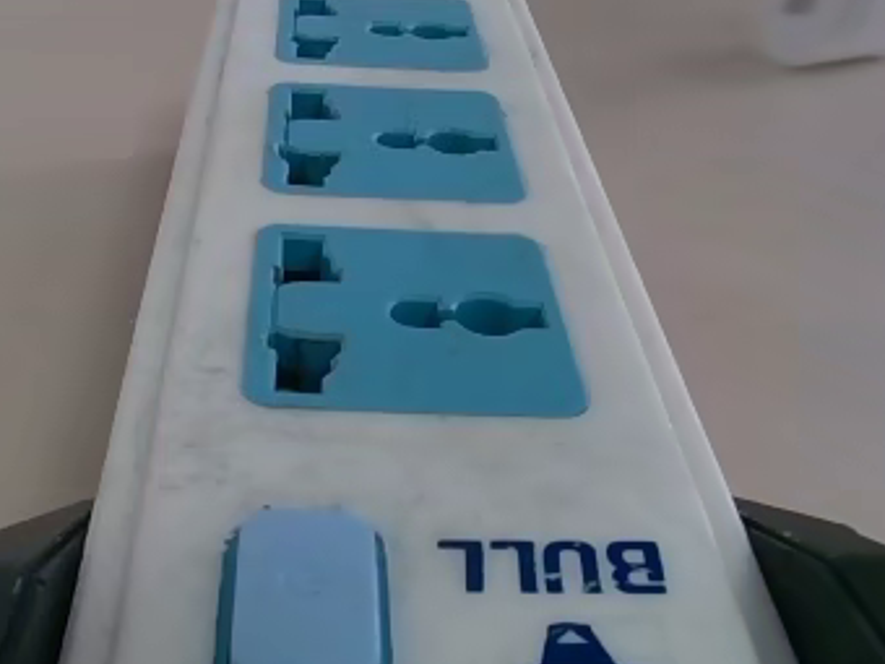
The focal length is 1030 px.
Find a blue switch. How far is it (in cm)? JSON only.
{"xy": [303, 662], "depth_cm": 7.0}
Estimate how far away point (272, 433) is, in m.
0.091
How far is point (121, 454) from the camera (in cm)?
9.2
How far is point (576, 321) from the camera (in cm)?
10.8
